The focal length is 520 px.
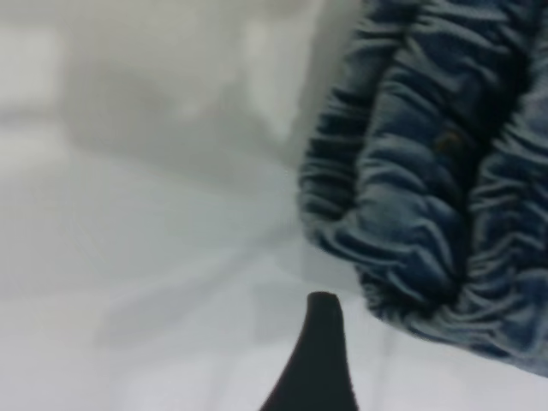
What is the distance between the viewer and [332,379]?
8.9 centimetres

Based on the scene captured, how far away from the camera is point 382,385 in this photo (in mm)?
193

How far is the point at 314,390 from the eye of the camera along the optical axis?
8.6 centimetres

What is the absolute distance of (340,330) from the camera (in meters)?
0.106

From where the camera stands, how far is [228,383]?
0.173m

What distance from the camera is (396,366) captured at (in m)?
0.194

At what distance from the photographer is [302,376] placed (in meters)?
0.090

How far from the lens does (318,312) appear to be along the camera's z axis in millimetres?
115

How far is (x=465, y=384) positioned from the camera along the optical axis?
204mm
